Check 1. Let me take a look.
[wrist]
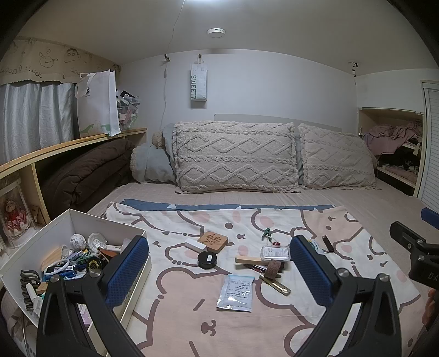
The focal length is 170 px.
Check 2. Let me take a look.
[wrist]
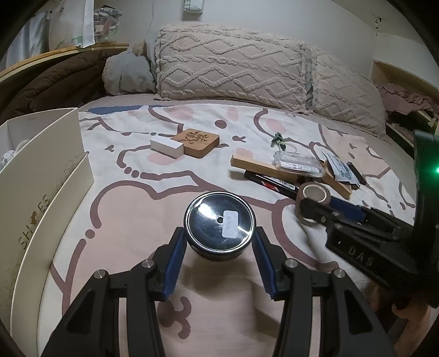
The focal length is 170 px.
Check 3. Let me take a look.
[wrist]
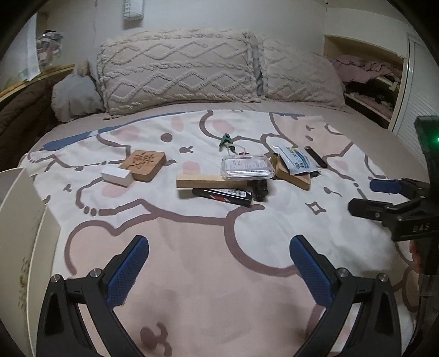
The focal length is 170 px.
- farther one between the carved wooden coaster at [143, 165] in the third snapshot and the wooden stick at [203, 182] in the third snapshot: carved wooden coaster
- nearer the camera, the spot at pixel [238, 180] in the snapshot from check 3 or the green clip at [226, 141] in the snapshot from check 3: spot at pixel [238, 180] in the snapshot from check 3
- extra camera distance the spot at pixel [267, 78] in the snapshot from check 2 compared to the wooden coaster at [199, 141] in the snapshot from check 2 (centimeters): 29
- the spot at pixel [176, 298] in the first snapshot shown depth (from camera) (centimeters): 29
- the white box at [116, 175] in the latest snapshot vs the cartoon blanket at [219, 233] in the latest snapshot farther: white box
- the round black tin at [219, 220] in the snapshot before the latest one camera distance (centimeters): 11
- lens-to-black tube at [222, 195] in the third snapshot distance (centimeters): 22
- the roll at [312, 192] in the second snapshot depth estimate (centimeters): 18
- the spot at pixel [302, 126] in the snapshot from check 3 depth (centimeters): 42
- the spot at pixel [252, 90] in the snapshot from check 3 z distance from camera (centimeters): 66
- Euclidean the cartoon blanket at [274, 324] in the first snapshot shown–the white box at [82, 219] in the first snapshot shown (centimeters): 50
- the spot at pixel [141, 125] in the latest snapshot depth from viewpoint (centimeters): 33
